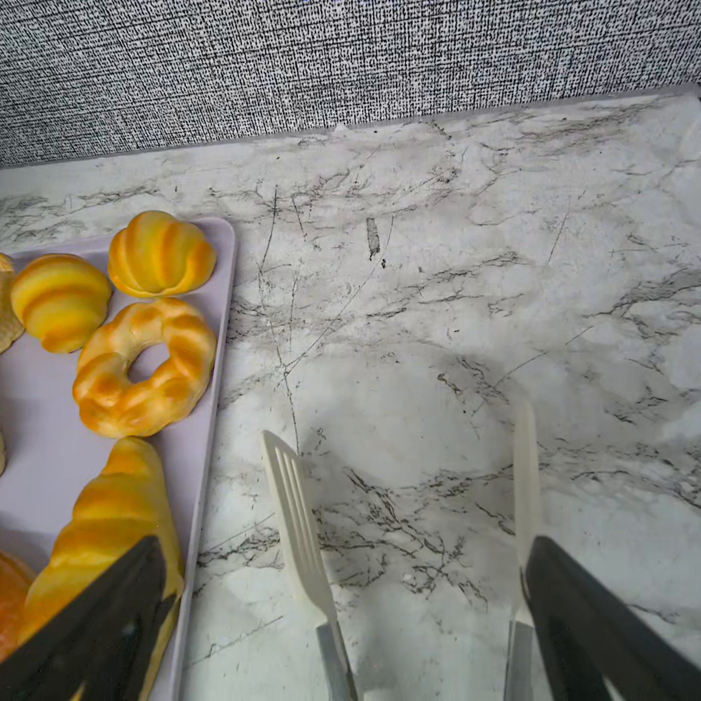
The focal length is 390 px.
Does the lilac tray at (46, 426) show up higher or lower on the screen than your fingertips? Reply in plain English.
In the shot, the lilac tray at (46, 426) appears higher than the fingertips.
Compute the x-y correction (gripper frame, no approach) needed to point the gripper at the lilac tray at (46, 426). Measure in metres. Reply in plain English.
Aligning the claw with the lilac tray at (46, 426) in the tool frame takes 0.231 m left and 0.098 m down.
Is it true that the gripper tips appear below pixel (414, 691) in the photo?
No.
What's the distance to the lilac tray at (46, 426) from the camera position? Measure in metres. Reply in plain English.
Along the camera's viewing axis, the lilac tray at (46, 426) is 0.295 m out.
